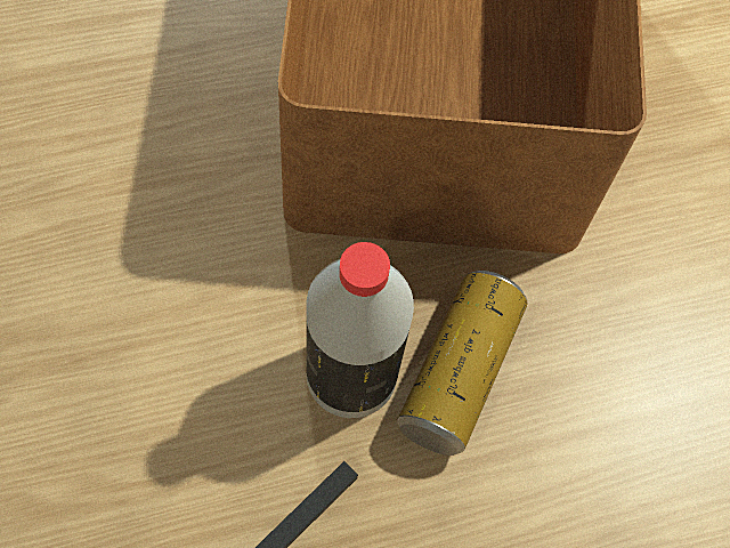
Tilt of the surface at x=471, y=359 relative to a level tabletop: 11°
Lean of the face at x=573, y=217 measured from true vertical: 0°
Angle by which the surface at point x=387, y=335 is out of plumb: 29°
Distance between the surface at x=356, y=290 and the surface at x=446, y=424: 6.3 in
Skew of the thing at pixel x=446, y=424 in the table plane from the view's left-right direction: 65°
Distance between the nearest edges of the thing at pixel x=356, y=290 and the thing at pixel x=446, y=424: 0.5 in
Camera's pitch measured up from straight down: 25°
